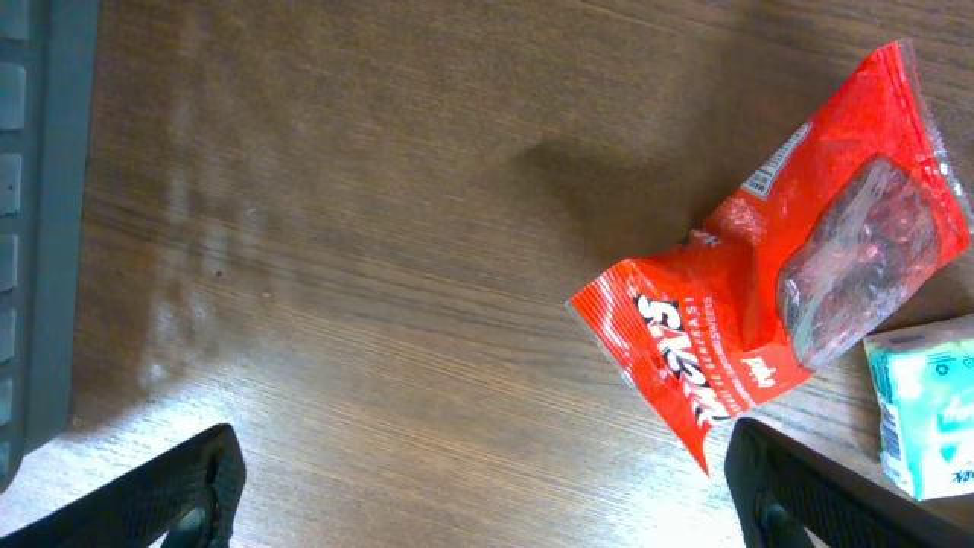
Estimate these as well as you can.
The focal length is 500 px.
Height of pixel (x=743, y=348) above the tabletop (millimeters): 57
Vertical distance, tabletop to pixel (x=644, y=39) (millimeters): 0
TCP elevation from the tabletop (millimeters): 157
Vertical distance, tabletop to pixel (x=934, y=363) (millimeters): 27
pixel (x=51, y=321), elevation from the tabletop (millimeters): 18
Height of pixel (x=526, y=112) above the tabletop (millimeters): 0
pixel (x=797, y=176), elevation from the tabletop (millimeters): 44
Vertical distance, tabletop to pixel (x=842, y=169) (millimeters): 50
